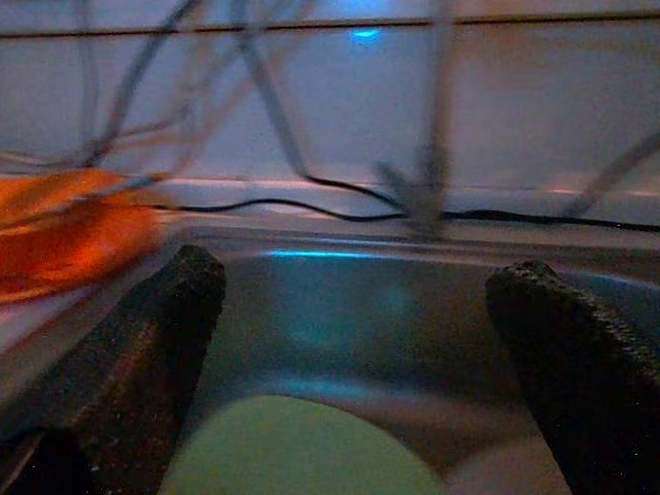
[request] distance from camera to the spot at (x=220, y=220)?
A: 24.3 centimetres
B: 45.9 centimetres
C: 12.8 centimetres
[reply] B
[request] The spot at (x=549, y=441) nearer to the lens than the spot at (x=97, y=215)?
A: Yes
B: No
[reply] A
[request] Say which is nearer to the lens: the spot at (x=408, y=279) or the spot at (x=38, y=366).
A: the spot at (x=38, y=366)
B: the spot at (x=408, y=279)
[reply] A
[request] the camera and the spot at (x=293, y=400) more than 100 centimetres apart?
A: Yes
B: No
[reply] B
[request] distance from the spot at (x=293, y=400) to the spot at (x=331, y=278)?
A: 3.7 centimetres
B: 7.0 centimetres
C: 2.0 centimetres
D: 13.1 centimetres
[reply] D
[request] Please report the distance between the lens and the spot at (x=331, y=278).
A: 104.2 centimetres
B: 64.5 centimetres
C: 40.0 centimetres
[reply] C
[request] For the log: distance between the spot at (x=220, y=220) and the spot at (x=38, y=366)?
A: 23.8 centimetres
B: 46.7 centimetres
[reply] A
